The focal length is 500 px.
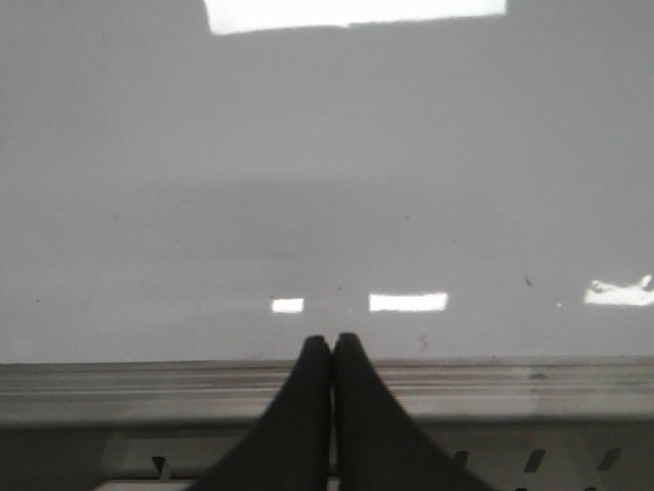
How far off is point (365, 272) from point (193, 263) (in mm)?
56

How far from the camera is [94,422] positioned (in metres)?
0.158

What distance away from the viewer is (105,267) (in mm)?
164

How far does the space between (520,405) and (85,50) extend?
7.11 inches

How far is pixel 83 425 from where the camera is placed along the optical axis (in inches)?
6.21

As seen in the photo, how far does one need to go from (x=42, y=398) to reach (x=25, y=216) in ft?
0.192

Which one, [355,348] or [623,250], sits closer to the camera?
[355,348]

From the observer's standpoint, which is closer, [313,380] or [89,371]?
[313,380]

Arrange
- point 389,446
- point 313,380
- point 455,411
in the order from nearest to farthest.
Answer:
1. point 389,446
2. point 313,380
3. point 455,411

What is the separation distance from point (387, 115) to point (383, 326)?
0.227 feet

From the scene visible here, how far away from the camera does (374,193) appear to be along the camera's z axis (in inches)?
6.45

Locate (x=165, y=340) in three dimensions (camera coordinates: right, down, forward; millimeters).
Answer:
(-54, 34, 163)

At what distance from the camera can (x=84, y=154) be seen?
0.166 m

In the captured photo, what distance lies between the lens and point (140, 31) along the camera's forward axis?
168 millimetres

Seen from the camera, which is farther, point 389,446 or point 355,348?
point 355,348

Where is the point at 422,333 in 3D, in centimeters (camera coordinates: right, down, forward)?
(3.0, 3.2, 16.2)

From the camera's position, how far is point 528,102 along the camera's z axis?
16.5 centimetres

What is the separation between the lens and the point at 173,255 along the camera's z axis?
164mm

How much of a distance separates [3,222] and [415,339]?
5.47 inches

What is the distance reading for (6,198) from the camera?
165mm

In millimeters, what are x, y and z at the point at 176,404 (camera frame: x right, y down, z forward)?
(-49, 54, 159)

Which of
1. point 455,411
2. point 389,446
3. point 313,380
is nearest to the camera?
point 389,446

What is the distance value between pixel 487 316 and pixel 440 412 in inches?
1.33
